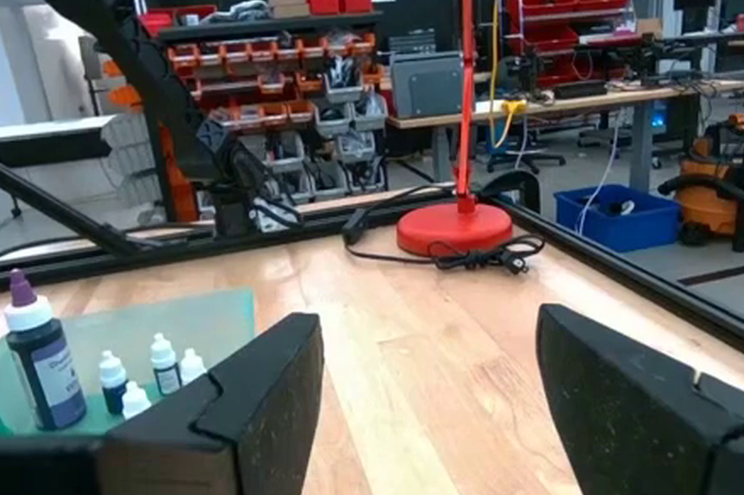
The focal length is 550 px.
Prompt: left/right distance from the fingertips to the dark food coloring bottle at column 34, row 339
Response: Approximately 0.242m to the left.

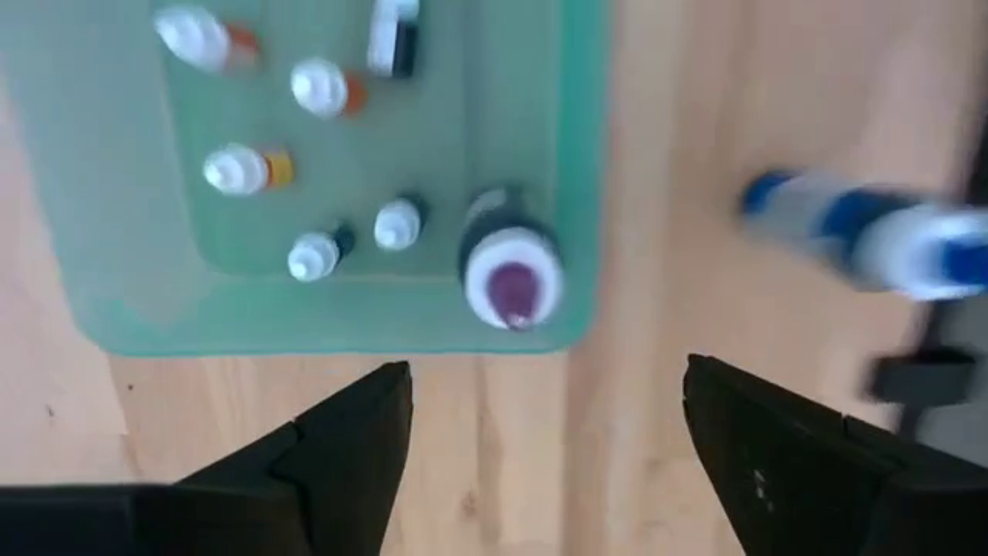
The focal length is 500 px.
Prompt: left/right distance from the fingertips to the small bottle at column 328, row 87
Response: Approximately 0.072m to the left.

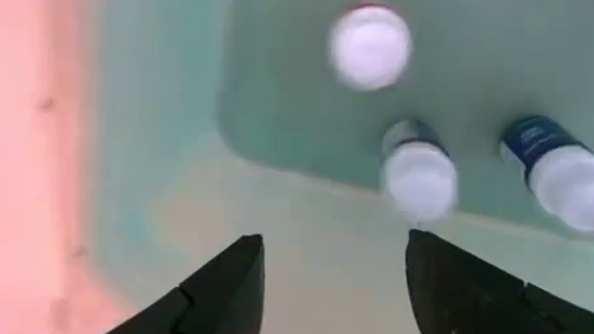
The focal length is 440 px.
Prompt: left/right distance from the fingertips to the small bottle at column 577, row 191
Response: Approximately 0.064m to the right.

